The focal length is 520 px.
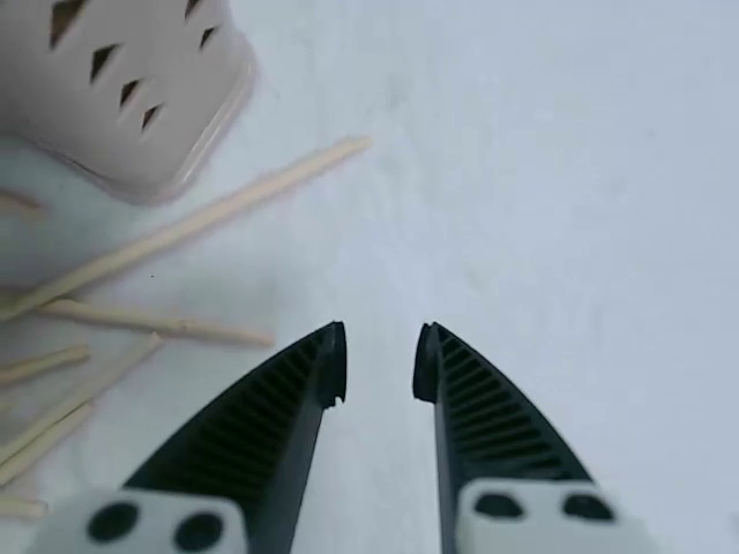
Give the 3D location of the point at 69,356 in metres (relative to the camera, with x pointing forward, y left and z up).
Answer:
(0.177, 0.105, -0.027)

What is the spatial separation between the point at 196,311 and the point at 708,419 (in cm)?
20.0

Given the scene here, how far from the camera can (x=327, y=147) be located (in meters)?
0.195

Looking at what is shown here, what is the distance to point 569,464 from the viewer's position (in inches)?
3.40

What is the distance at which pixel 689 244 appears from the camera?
0.690 ft

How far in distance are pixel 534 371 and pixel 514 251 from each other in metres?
0.046

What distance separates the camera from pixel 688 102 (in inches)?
8.45

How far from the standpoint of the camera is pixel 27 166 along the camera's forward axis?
18.0cm

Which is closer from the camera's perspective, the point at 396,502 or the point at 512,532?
the point at 512,532

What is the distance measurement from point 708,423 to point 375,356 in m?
0.134

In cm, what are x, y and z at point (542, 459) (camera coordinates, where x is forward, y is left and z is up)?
(8.7, -2.7, -3.0)

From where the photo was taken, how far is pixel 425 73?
20.2 centimetres

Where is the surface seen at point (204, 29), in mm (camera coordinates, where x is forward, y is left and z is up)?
(143, 48, 68)

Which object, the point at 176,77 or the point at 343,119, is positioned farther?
the point at 343,119

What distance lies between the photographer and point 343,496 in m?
0.186

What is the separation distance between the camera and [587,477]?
0.083 metres

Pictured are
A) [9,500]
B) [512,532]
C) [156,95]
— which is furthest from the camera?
[9,500]

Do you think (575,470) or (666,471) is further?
(666,471)

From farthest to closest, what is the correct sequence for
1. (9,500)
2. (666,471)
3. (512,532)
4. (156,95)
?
(666,471), (9,500), (156,95), (512,532)

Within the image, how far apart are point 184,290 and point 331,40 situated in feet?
0.355

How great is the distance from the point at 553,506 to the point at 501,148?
6.05 inches

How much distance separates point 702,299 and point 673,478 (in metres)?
0.071

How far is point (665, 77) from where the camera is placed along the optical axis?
21.4 centimetres
